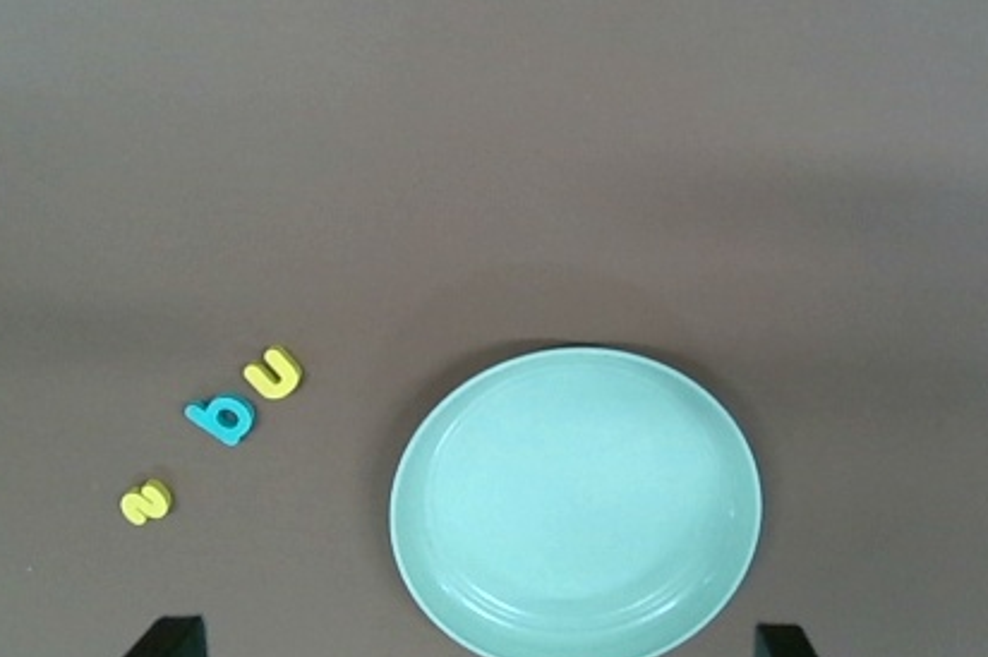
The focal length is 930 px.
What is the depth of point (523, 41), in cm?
44.2
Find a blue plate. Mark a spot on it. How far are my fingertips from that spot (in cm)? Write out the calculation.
Where the fingertips would meet: pixel (488, 643), depth ≈ 16.4 cm
Blue plate: pixel (579, 495), depth ≈ 51.5 cm
Ahead = object depth - fingertip depth = 51.5 - 16.4 = 35.1 cm
Right of the fingertips ≈ 2.7 cm
Down from the fingertips ≈ 4.5 cm
Total distance = √(ahead² + right² + down²) = √(35.1² + 2.7² + 4.5²) = 35.5 cm
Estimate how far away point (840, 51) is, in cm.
44.9
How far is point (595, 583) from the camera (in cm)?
53.3
